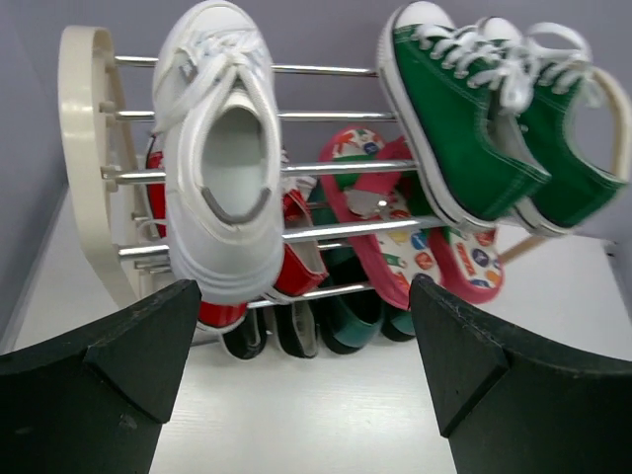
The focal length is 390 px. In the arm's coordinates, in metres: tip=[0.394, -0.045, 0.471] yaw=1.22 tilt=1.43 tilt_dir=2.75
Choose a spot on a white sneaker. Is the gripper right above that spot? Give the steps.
White sneaker: at (215, 109)
Going straight down, the gripper lands at: (225, 417)
Error right in the picture ≈ -0.046 m
Error up in the picture ≈ 0.108 m
Picture right, in the arm's axes = (cos(yaw), sin(yaw)) = (cos(1.22), sin(1.22)) = (0.344, 0.939)
Picture up, in the arm's axes = (-sin(yaw), cos(yaw)) = (-0.939, 0.344)
Move = error right · picture right + error up · picture up = -0.046 · (0.344, 0.939) + 0.108 · (-0.939, 0.344) = (-0.117, -0.006) m
New position = tip + move = (0.394, -0.045) + (-0.117, -0.006) = (0.277, -0.051) m
Distance to move = √((-0.117)² + (-0.006)²) = 0.117 m
Lined up (within 0.02 m)? 0.117 ≥ 0.02, so no
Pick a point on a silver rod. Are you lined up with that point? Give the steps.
Silver rod: at (139, 177)
Going straight down, the gripper lands at: (225, 417)
Error right in the picture ≈ -0.095 m
Error up in the picture ≈ 0.115 m
Picture right, in the arm's axes = (cos(yaw), sin(yaw)) = (cos(1.22), sin(1.22)) = (0.344, 0.939)
Picture up, in the arm's axes = (-sin(yaw), cos(yaw)) = (-0.939, 0.344)
Move = error right · picture right + error up · picture up = -0.095 · (0.344, 0.939) + 0.115 · (-0.939, 0.344) = (-0.141, -0.050) m
New position = tip + move = (0.394, -0.045) + (-0.141, -0.050) = (0.253, -0.095) m
Distance to move = √((-0.141)² + (-0.050)²) = 0.150 m
Lined up (within 0.02 m)? 0.150 ≥ 0.02, so no
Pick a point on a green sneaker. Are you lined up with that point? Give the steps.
Green sneaker: at (444, 74)
Going straight down, the gripper lands at: (225, 417)
Error right in the picture ≈ 0.127 m
Error up in the picture ≈ 0.219 m
Picture right, in the arm's axes = (cos(yaw), sin(yaw)) = (cos(1.22), sin(1.22)) = (0.344, 0.939)
Picture up, in the arm's axes = (-sin(yaw), cos(yaw)) = (-0.939, 0.344)
Move = error right · picture right + error up · picture up = 0.127 · (0.344, 0.939) + 0.219 · (-0.939, 0.344) = (-0.162, 0.195) m
New position = tip + move = (0.394, -0.045) + (-0.162, 0.195) = (0.232, 0.150) m
Distance to move = √((-0.162)² + 0.195²) = 0.254 m
Lined up (within 0.02 m)? 0.254 ≥ 0.02, so no
